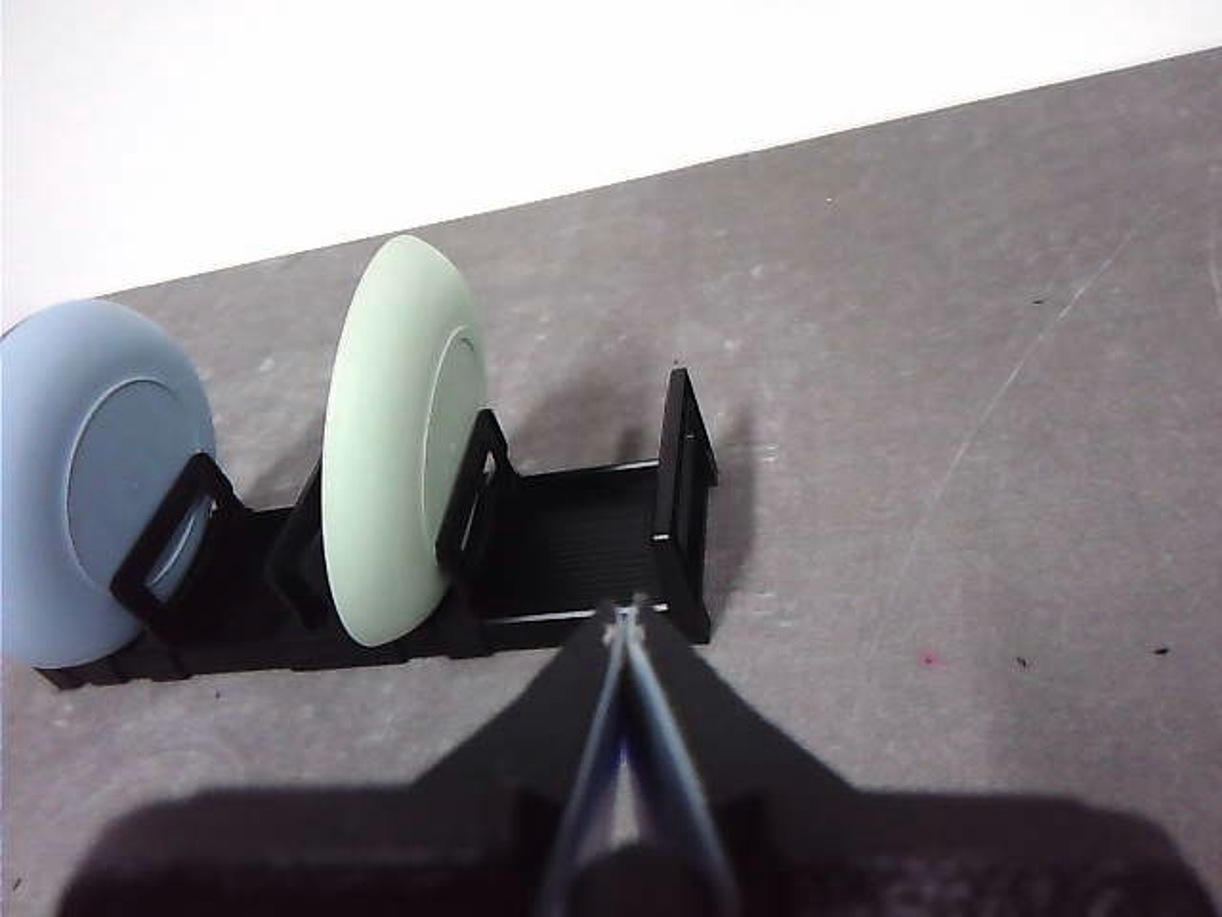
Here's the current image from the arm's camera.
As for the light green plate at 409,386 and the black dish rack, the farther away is the black dish rack.
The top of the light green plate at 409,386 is 7.6 inches above the work surface.
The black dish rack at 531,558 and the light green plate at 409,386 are 6.3 inches apart.
